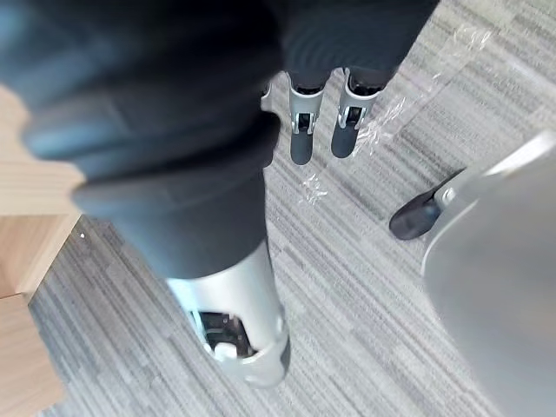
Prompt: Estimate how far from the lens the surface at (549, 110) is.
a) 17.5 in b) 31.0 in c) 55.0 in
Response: a)

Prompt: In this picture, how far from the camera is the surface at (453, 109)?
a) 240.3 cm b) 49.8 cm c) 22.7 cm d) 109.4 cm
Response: b)

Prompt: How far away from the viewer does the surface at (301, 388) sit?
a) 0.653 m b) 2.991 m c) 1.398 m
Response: a)

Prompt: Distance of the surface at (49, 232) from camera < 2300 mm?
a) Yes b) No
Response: a)

